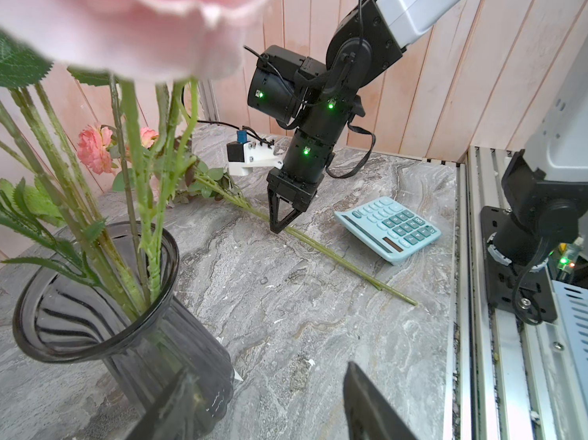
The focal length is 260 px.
Operator: Which side of the light blue calculator near x=381, y=222 is its far side from the gripper, right or left, as the camera sees it?
(A) right (B) left
Robot: A
Operator: If objects were handed over in order from the top of the image to the bottom, which of the light blue calculator near x=381, y=222 or the vase near x=71, y=325 would be handed over first?
(A) the vase (B) the light blue calculator
Robot: B
Operator: If I tell the robot to shift its gripper rightward in the camera frame, will that help it reach the light blue calculator near x=381, y=222?
(A) no (B) yes
Robot: B
Operator: If only the right half of the picture were kept, would the vase near x=71, y=325 be cropped out?
(A) yes (B) no
Robot: A
